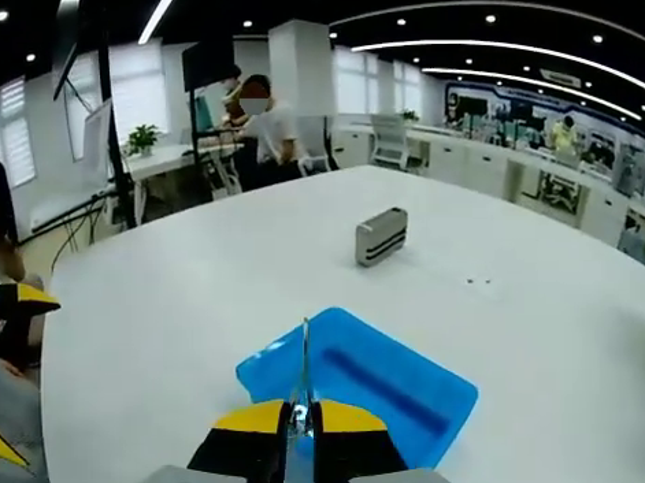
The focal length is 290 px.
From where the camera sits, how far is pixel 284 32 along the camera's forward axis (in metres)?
3.34

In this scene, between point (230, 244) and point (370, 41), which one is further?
point (370, 41)

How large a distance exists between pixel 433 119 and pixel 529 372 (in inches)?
277.99

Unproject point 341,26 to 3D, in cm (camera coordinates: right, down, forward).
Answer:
(42.7, -377.4, 404.2)

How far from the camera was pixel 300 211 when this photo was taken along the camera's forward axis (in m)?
0.69

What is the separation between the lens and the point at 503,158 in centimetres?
202.4

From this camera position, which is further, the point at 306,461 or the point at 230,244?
the point at 230,244

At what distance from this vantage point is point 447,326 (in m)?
0.33

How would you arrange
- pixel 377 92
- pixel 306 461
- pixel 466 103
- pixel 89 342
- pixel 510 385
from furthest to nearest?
pixel 377 92
pixel 466 103
pixel 89 342
pixel 510 385
pixel 306 461

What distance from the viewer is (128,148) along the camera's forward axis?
2.63m

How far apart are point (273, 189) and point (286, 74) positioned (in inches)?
141.39

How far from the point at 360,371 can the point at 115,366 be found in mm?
281

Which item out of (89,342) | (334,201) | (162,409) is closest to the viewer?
(162,409)

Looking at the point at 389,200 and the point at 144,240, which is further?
the point at 389,200

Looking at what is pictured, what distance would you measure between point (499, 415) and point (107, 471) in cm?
37.0

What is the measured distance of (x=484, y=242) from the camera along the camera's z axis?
53.5cm

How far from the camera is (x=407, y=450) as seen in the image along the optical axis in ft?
0.61

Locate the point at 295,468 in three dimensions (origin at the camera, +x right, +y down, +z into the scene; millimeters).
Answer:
(-18, 179, 177)

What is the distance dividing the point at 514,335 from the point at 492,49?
5.98 metres

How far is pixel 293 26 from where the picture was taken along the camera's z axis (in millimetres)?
3206

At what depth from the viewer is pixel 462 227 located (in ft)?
1.98

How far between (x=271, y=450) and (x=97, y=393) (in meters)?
0.30

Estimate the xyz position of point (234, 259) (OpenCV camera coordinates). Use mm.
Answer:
(-151, 30, 482)
